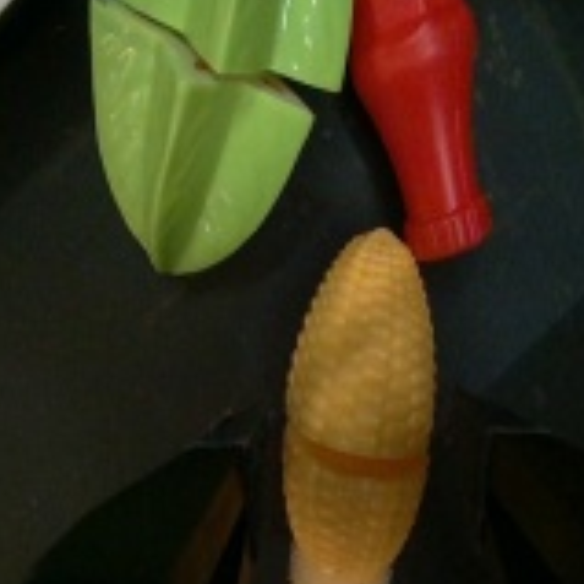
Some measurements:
How far from point (x=86, y=255) is the corn at (x=358, y=413) in centimetres? Tell me briefly. -> That's roughly 8.5 centimetres.
Looking at this photo, what's the depth of point (x=181, y=178) in centimetres? Tell me briefly. -> That's 12.7 centimetres.
Check the photo: how much farther is point (x=207, y=325) than point (x=350, y=9) in centimetres? Tell me briefly. -> 4.0 centimetres.
distance from camera to the corn at (x=358, y=413) in centimetres? Tell me briefly. -> I'd say 13.2 centimetres.
distance from camera to point (x=192, y=464) in centimetres? Tell me briefly. -> Around 10.6 centimetres.
Please tell me whether point (x=229, y=101) or point (x=86, y=255) is farther from the camera. Tell me briefly. -> Point (x=86, y=255) sits farther back.
What's the depth of point (x=82, y=218) in this frame in centimetres? Tell me briefly. -> 16.4 centimetres, roughly.
